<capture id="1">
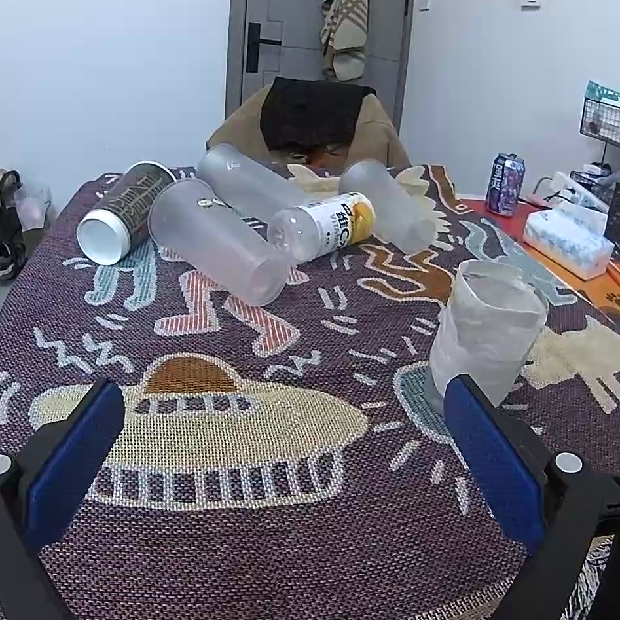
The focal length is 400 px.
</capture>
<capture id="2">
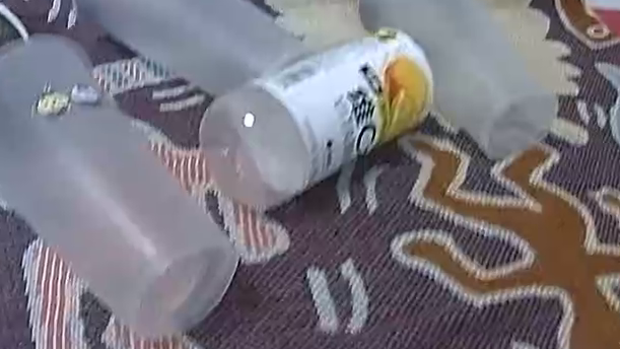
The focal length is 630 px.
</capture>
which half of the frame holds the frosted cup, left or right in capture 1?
left

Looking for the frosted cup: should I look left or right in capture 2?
left

